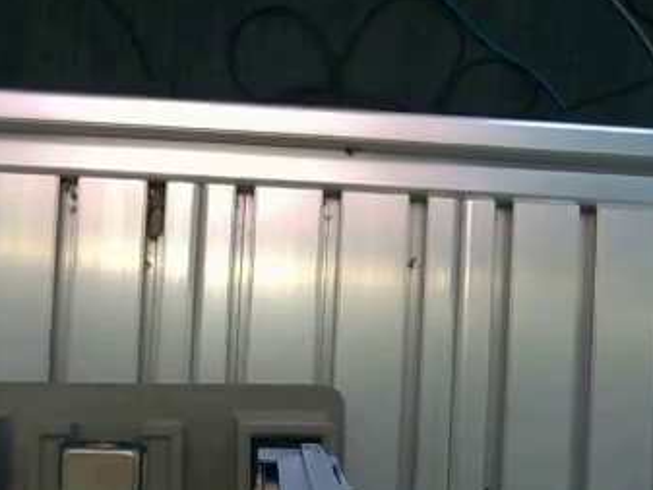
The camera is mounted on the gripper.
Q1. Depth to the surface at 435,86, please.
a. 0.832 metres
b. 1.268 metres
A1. b

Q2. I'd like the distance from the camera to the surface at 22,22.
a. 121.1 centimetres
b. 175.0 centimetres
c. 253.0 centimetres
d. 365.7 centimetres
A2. a

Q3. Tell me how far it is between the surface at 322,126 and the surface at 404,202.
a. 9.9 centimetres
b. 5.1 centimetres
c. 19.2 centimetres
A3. b

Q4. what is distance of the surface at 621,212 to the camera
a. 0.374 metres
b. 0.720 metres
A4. a

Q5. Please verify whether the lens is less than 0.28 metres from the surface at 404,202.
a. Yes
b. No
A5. b

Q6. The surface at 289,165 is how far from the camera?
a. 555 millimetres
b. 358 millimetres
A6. b

